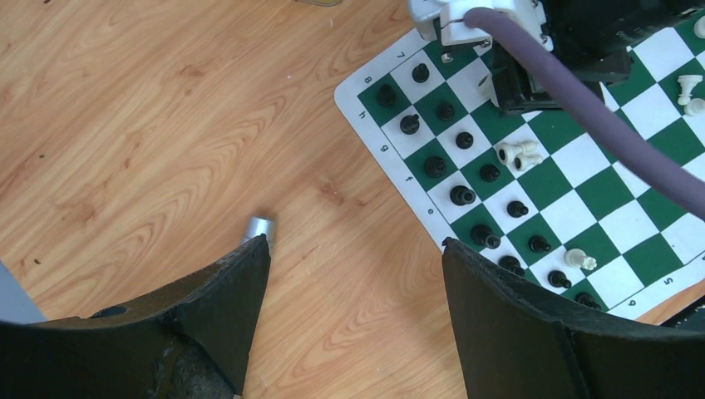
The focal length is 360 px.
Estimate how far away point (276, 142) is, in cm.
34.7
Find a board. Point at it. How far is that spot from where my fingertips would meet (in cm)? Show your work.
Where the fingertips would meet: pixel (355, 245), depth ≈ 14.9 cm
Board: pixel (598, 212), depth ≈ 32.4 cm
Ahead = object depth − fingertip depth = 32.4 − 14.9 = 17.5 cm
Right of the fingertips ≈ 21.9 cm
Down from the fingertips ≈ -0.9 cm
Total distance = √(ahead² + right² + down²) = √(17.5² + 21.9² + (-0.9)²) = 28.0 cm
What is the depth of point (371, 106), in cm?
33.7
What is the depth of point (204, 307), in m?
0.084
